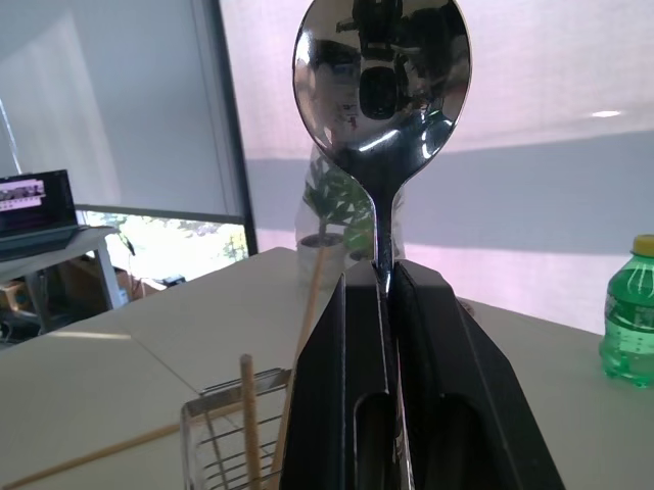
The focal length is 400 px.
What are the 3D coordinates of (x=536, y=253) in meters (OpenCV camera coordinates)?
(0.380, 0.016, 0.710)

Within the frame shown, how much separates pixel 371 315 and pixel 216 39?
1.183 meters

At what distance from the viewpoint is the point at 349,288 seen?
0.260 ft

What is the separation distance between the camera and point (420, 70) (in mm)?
99

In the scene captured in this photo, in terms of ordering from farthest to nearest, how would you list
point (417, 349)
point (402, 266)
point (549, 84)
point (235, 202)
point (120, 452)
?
1. point (235, 202)
2. point (549, 84)
3. point (120, 452)
4. point (402, 266)
5. point (417, 349)

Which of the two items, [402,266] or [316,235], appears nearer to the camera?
[402,266]

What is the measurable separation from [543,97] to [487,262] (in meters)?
0.303

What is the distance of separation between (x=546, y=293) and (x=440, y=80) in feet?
2.417

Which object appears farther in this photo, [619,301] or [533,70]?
[533,70]

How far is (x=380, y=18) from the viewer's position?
3.80 inches

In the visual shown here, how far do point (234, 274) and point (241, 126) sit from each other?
482 millimetres

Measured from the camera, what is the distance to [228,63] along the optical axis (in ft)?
3.520

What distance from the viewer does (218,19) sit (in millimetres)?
1044

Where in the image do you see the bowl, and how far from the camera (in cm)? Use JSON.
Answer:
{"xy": [380, 77], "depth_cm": 10.0}

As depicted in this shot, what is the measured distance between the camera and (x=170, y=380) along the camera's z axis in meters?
0.503

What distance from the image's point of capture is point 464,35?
9.6 centimetres

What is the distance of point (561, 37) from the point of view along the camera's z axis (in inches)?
23.41

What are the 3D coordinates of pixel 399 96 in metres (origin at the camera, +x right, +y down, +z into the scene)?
(0.019, -0.037, 0.101)
